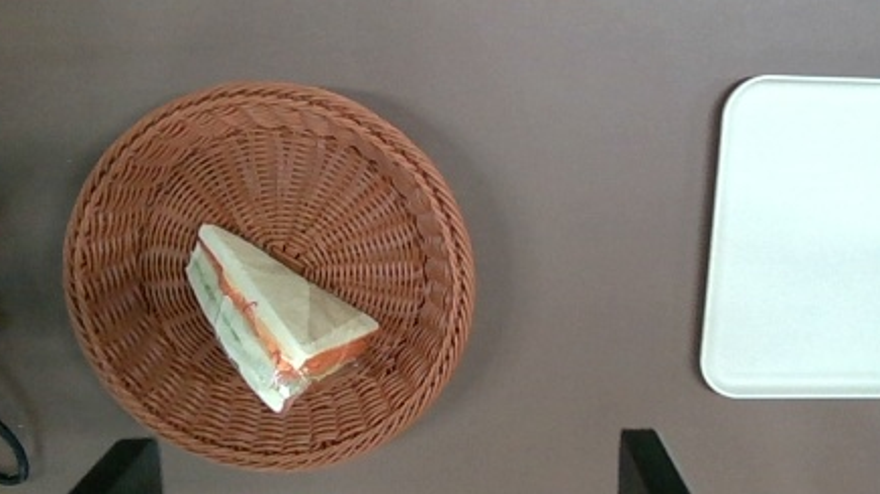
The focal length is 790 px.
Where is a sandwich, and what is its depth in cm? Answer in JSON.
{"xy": [276, 318], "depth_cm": 51.9}
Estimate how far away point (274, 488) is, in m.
0.66
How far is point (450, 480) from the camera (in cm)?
66.6
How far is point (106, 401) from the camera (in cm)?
63.8
